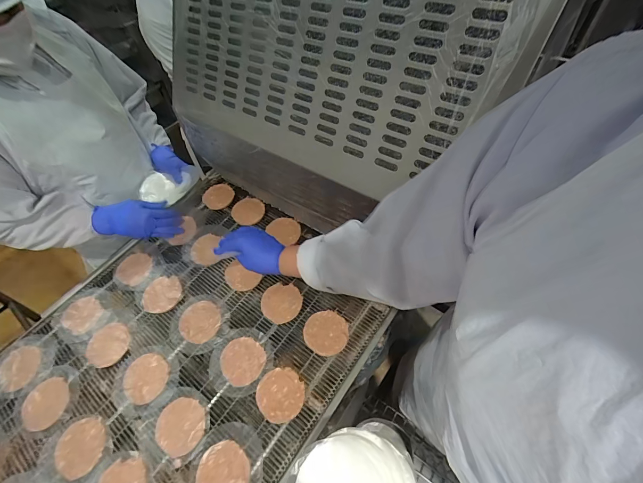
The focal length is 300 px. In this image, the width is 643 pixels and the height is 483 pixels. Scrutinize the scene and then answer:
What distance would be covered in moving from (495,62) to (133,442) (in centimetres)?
78.2

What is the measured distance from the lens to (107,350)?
24.07 inches

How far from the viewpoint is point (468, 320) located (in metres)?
0.24

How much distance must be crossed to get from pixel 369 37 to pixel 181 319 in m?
0.61

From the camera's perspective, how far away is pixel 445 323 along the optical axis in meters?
0.51

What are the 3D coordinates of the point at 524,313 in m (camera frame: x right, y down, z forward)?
(0.127, 0.045, 0.191)

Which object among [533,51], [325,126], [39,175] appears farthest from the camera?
[39,175]

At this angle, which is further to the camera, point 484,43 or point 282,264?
point 282,264

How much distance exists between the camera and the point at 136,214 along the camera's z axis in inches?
27.14

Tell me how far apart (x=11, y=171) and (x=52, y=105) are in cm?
15.4

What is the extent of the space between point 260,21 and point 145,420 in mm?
714

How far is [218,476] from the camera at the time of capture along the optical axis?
483mm

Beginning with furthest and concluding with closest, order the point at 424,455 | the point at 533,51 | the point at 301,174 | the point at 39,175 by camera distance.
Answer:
the point at 424,455
the point at 39,175
the point at 301,174
the point at 533,51

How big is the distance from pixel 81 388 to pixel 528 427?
72.5cm

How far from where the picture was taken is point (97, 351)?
614mm

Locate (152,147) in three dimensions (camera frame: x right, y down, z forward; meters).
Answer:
(-0.460, -0.256, 0.828)

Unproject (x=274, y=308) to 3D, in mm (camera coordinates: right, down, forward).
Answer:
(-97, 138, 631)

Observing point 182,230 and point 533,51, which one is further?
point 182,230

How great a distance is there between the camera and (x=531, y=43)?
335mm

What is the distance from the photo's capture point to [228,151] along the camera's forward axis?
27.30 inches

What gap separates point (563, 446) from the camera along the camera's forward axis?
17.0cm

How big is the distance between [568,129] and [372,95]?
1.055ft

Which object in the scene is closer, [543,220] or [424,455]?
[543,220]
